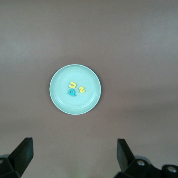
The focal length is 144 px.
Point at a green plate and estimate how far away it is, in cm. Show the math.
Location: (59, 100)
Edges: (57, 71), (93, 107)
Size in the image = √((93 - 57)² + (107 - 71)²) = 51 px
Real size ≈ 20.0 cm
Depth = focal length × real size / size in the image = 144 × 20.0 / 51 = 56.5 cm
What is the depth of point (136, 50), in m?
0.55
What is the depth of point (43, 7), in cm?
52.2
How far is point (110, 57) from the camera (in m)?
0.56
